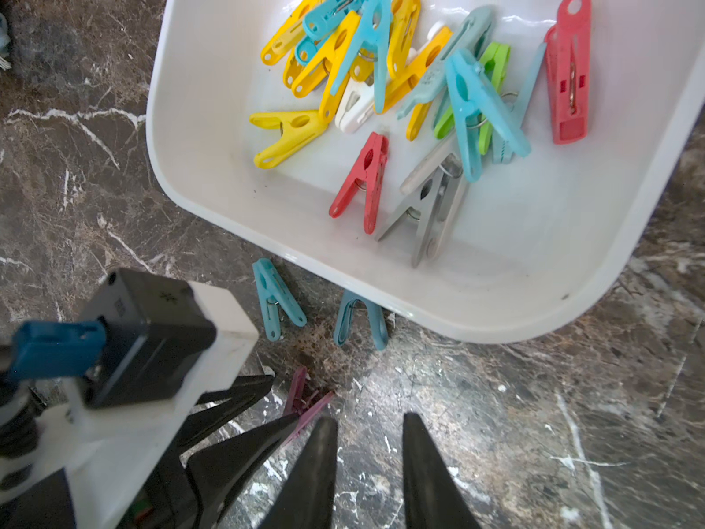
For this image, determine the depth of the spot at (597, 257). -> I'd estimate 9.8cm.
Compare the depth of the spot at (188, 143) and the spot at (105, 85). Which is farther? -> The spot at (105, 85) is the farther one.
How far is the spot at (105, 85) from the spot at (373, 46)? -> 29.8cm or so.
Give the 3D distance separating the spot at (188, 143) and the spot at (147, 314). -> I get 14.1cm.
Is the spot at (295, 305) or is the spot at (147, 314) the farther one from the camera? -> The spot at (295, 305) is farther.
So how far away from us is the spot at (564, 455) in this picture? -> It's 15.4cm away.
From this vantage point, how far off is the spot at (373, 46)? -> Approximately 16.0cm.
